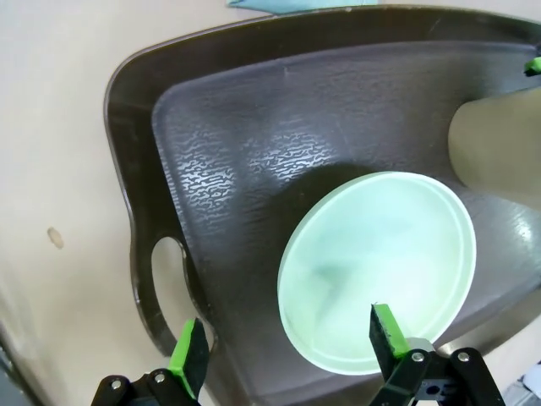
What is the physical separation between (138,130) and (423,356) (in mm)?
170

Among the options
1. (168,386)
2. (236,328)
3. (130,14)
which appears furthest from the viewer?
(236,328)

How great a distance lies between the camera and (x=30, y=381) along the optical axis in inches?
6.69

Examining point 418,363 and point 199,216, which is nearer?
point 418,363

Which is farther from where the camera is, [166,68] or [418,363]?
[166,68]

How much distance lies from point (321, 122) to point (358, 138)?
0.026m

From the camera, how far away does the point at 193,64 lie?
152 mm

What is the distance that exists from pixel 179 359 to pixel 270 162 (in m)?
0.116

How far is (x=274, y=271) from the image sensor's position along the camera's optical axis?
0.189 meters

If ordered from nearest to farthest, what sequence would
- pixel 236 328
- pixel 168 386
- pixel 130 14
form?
pixel 168 386 → pixel 130 14 → pixel 236 328

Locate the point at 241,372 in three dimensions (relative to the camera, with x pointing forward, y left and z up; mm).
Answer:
(205, 18, -121)

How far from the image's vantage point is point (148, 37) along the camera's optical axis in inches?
5.67

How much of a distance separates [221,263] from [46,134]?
0.434 feet

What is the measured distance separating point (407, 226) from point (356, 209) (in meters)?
0.037

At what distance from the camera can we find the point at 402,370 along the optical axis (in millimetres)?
84

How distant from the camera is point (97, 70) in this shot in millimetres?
142

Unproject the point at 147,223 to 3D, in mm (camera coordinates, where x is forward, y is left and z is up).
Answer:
(168, 68, -8)

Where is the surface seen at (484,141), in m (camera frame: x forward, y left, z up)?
(0.150, -0.132, 0.041)

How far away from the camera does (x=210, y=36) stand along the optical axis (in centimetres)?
14.6

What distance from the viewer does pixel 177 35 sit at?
0.148m

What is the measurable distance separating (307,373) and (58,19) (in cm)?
30.1

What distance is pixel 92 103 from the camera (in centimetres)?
14.6

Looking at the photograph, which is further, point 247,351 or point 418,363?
point 247,351
